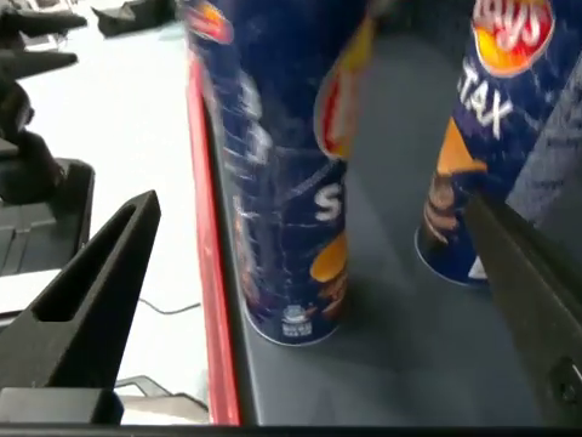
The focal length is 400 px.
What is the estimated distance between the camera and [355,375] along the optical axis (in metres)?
0.231

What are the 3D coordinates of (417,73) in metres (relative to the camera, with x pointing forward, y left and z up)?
(0.462, -0.146, 0.168)

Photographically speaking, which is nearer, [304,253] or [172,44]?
[304,253]

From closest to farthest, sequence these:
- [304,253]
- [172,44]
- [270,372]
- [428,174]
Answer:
[304,253], [270,372], [428,174], [172,44]

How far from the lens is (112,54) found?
255.0 cm

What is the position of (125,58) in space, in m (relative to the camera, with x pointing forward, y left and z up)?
(2.499, 1.067, 1.027)

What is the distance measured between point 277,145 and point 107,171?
72.35 inches

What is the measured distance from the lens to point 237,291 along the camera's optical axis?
0.272 metres

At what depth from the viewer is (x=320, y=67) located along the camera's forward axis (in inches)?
4.37

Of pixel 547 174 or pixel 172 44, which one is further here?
pixel 172 44

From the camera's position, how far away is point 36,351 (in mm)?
70

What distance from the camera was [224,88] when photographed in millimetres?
118

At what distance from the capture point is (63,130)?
6.561ft

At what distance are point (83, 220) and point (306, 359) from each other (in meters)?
0.416

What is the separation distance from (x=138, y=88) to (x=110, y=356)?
2.438 m

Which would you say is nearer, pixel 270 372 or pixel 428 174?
pixel 270 372

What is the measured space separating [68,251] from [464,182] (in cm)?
46.2

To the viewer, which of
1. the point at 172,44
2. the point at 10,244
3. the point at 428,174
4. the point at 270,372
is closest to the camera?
the point at 270,372

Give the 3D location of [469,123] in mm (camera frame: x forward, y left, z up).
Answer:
(204, -91, 49)

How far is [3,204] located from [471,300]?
0.570 m

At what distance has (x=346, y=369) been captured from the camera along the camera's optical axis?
23.4 cm

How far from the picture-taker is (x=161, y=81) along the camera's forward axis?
2.269m

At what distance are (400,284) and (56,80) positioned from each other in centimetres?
273.7
